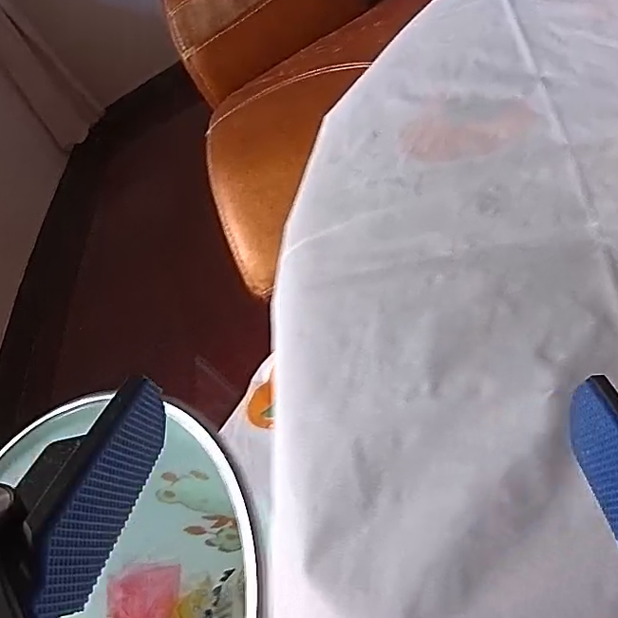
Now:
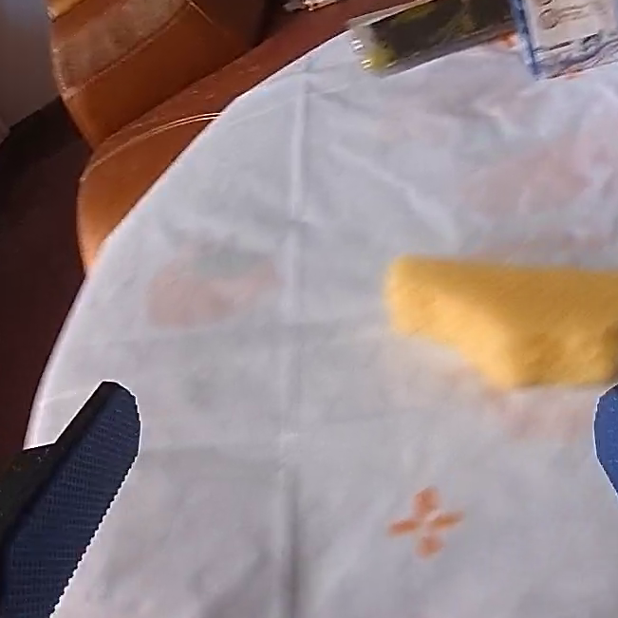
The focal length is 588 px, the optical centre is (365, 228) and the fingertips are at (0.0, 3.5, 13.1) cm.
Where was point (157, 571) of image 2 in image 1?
[492, 353]
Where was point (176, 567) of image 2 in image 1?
[513, 345]
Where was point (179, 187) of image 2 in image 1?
[403, 65]
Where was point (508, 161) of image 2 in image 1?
out of view
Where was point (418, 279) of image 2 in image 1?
out of view
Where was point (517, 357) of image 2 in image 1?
out of view
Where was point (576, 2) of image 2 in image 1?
out of view
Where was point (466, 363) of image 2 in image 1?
out of view
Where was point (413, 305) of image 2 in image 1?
out of view
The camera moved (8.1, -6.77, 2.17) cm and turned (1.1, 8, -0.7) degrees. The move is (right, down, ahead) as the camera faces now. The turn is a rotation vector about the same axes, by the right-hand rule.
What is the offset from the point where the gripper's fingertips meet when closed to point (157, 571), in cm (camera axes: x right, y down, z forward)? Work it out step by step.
In image 1: (492, 353)
Lens distortion: too large to triangulate
Depth: about 15.7 cm
Right of the camera: about -6.7 cm
Down from the camera: about 11.0 cm
Offset = (right, down, depth) - fingertips = (-6.7, 11.0, 15.7) - (0.0, 3.5, 13.1) = (-6.7, 7.5, 2.6) cm
Would the fingertips close on that exact spot? no
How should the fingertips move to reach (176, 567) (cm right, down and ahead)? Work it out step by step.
In image 1: (513, 345)
Lens distortion: too large to triangulate
Depth: about 15.7 cm
Right of the camera: about -6.0 cm
Down from the camera: about 10.8 cm
Offset = (right, down, depth) - fingertips = (-6.0, 10.8, 15.7) - (0.0, 3.5, 13.1) = (-6.0, 7.3, 2.6) cm
Would the fingertips close on that exact spot? no
